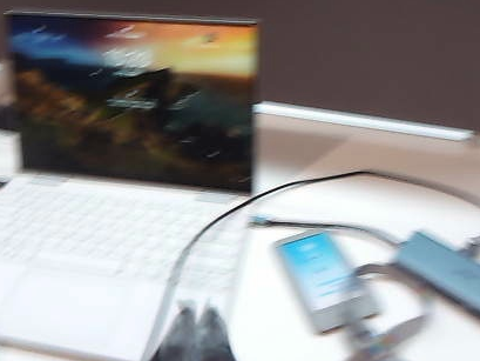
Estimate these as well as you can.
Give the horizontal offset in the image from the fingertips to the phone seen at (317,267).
0.073 metres to the right
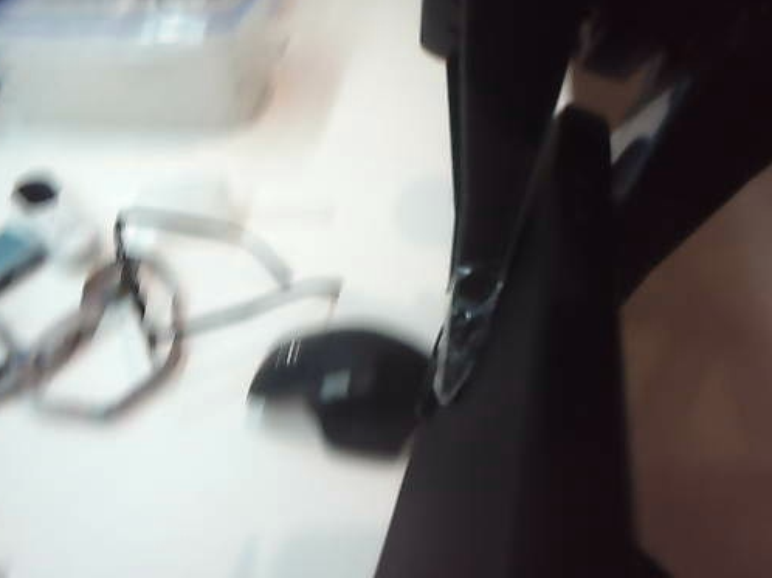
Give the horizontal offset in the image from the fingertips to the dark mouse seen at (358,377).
0.032 metres to the right
